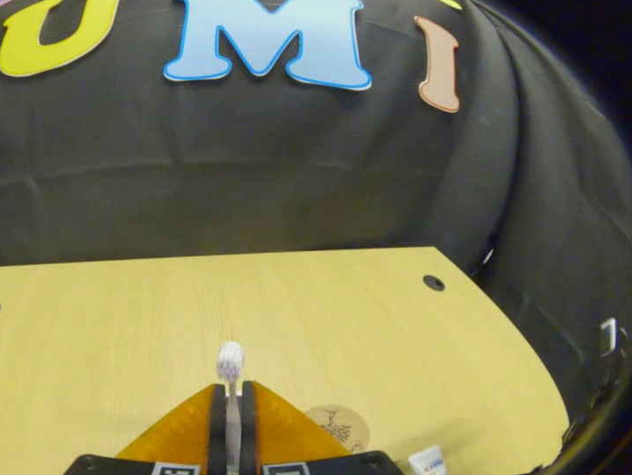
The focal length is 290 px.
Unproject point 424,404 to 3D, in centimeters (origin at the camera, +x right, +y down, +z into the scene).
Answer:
(17.5, 24.4, 30.7)

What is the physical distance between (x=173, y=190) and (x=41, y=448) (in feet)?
1.64

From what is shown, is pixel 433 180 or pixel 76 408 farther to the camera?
pixel 433 180

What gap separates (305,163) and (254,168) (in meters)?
0.10

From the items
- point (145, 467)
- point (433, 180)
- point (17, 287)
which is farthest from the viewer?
point (433, 180)

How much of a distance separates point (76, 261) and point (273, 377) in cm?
48.2

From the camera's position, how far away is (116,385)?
213 mm

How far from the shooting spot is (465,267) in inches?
34.15

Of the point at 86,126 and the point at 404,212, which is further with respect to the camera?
the point at 404,212

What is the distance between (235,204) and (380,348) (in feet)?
1.25

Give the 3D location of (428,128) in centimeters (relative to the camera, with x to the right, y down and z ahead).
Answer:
(28.1, -28.4, 57.5)

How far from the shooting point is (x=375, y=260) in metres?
0.64

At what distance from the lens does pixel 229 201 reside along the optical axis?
50.3cm

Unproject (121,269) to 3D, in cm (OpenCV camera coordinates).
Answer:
(-33.8, 6.0, 40.2)

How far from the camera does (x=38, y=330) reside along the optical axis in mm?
222

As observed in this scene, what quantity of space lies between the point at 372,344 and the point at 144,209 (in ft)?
1.56

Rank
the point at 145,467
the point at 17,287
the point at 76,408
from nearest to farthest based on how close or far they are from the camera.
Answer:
1. the point at 145,467
2. the point at 76,408
3. the point at 17,287

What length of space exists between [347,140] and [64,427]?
69.4 cm

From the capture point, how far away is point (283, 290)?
0.47 m

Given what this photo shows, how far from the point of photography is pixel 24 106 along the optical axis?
0.24m

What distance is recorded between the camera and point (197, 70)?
37.7cm

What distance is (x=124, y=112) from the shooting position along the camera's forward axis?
14.05 inches

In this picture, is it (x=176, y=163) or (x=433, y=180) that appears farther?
(x=433, y=180)
